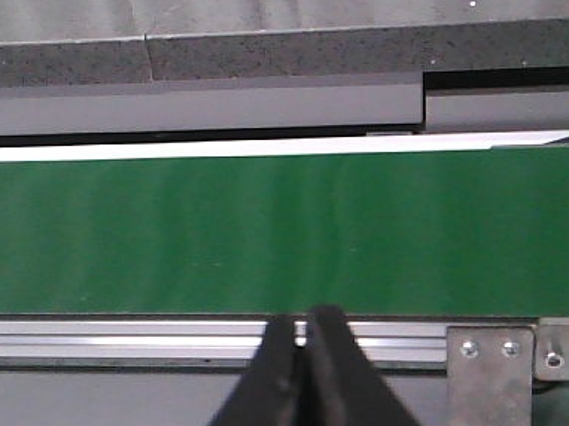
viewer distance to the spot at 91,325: 32 centimeters.
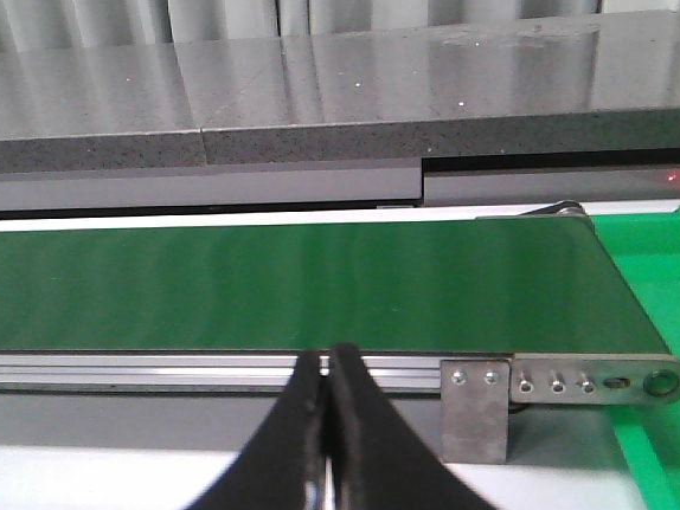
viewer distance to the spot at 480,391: 30 centimeters.
